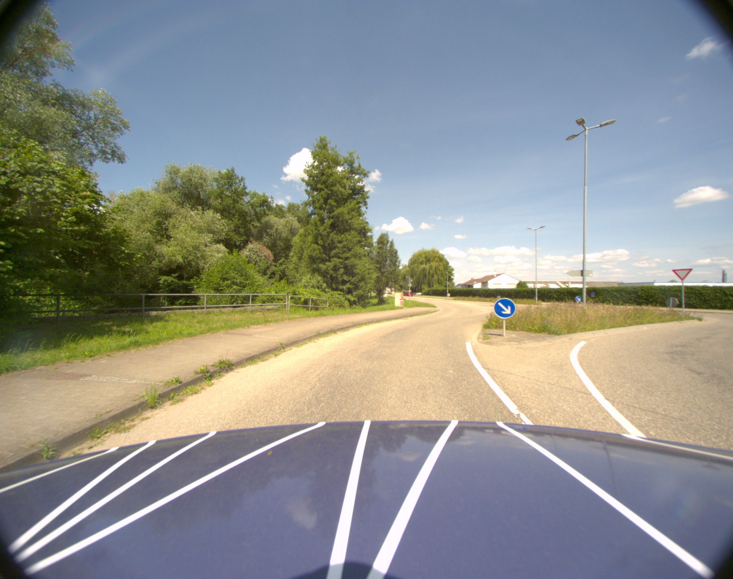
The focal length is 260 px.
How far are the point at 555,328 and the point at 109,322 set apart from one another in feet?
52.5

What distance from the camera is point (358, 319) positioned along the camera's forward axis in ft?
47.6

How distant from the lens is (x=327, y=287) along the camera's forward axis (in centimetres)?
2226

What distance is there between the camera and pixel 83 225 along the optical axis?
301 inches

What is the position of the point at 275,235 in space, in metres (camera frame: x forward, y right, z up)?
(37.02, -13.29, 8.22)

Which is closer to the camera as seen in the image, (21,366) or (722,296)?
(21,366)

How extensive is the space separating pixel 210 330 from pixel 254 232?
115 feet

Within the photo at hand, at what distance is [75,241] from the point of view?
7245mm

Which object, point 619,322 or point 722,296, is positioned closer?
point 619,322

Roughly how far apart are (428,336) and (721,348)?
8.97 metres

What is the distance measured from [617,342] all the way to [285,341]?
35.3 feet

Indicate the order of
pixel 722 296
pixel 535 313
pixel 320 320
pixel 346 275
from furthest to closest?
pixel 722 296
pixel 346 275
pixel 320 320
pixel 535 313

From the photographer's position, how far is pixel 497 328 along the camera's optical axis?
993 cm

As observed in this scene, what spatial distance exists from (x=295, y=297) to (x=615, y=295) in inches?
1580

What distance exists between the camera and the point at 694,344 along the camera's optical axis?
338 inches

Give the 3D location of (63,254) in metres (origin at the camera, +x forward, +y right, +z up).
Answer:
(6.94, -8.21, 1.01)

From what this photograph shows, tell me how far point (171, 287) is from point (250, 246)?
1013 cm

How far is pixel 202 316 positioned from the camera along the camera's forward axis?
11.4 metres

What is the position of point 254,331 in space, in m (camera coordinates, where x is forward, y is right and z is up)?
(9.37, -4.13, -1.43)

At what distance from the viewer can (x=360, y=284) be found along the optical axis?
74.1 ft

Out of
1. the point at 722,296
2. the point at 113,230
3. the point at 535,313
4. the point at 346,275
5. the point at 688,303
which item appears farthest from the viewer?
the point at 688,303

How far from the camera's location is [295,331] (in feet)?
31.5

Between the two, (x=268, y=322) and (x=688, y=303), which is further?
(x=688, y=303)
